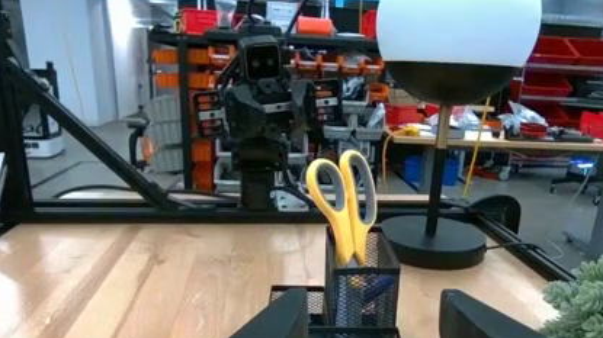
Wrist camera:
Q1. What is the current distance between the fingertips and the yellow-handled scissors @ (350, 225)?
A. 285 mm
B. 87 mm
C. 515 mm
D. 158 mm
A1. A

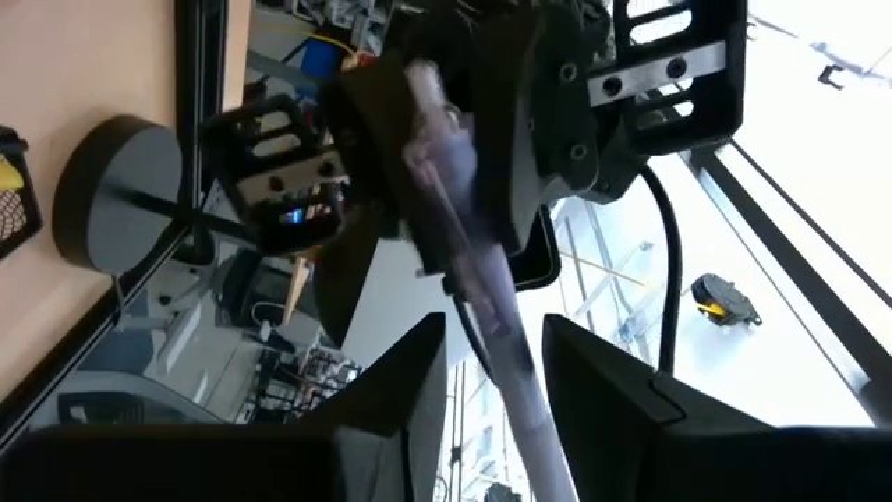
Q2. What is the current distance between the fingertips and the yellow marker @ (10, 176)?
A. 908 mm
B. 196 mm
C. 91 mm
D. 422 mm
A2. B

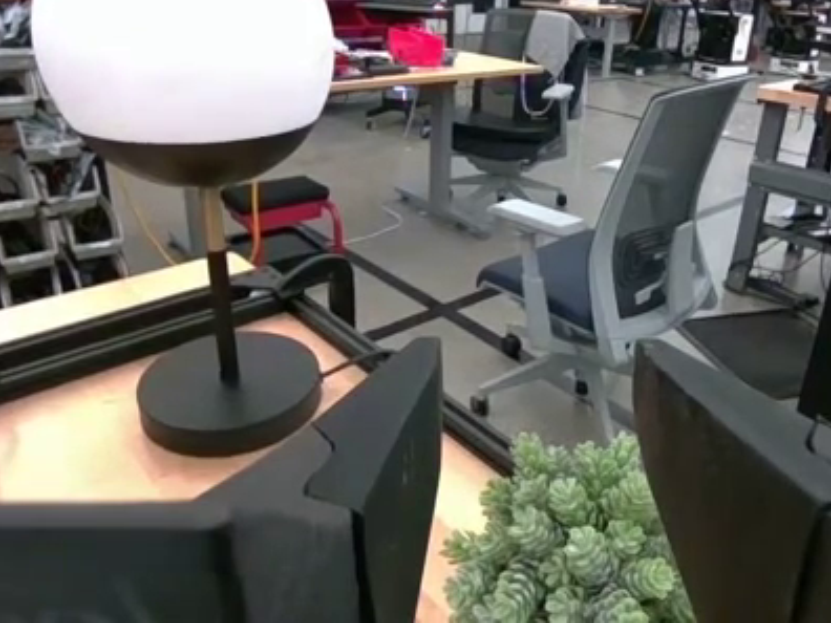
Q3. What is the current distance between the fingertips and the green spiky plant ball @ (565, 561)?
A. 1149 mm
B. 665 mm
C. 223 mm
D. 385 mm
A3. C

